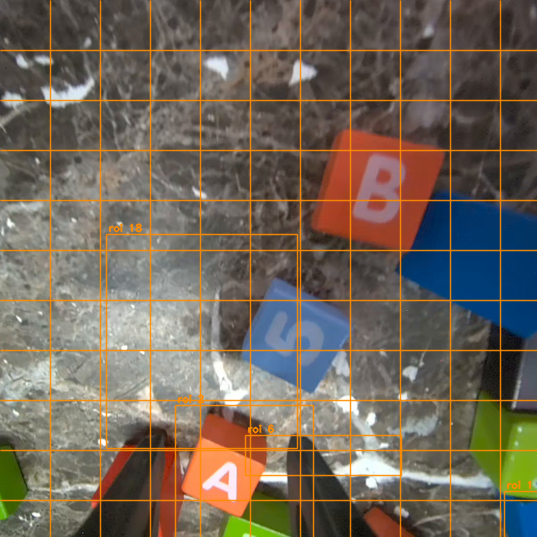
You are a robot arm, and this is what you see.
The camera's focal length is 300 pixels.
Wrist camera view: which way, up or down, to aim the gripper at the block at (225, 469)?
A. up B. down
B
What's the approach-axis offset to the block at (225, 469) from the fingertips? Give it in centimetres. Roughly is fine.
2 centimeters
